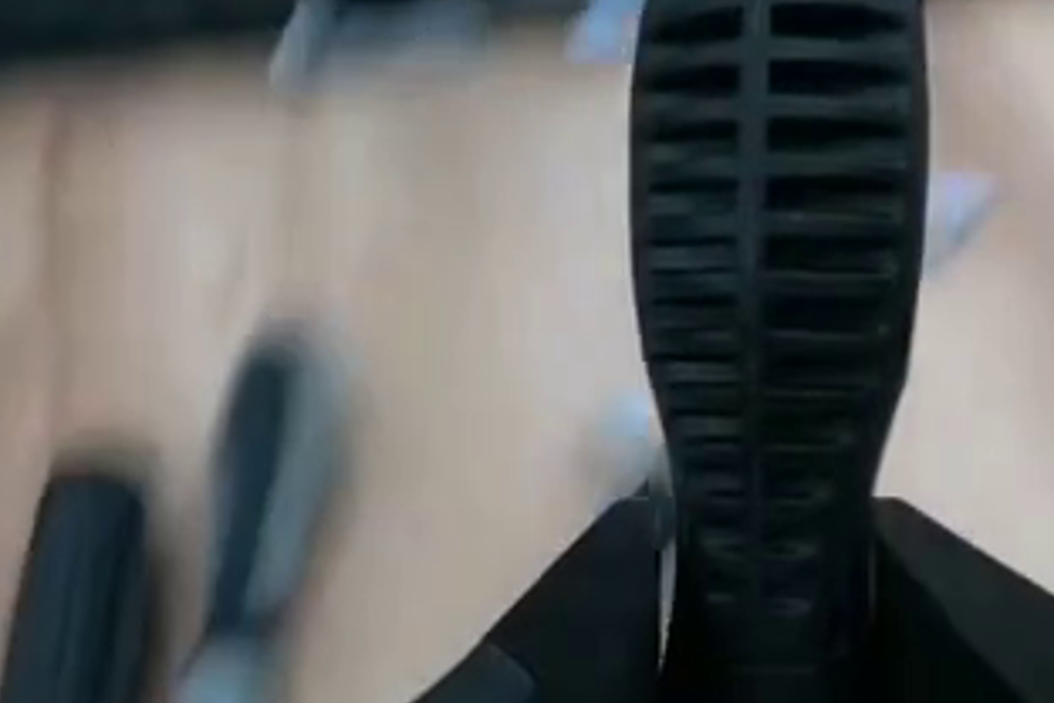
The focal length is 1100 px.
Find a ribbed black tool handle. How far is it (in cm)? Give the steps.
Pixel: (778, 59)
Opposite edges: (640, 329), (910, 329)
Size in the image = 910 − 640 = 270 px
Actual size ≈ 2.1 cm
Distance = focal length × actual size ÷ size in the image = 1100 × 2.1 ÷ 270 = 8.6 cm
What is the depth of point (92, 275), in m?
0.318
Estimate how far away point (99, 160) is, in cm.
34.5
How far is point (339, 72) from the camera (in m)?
0.375
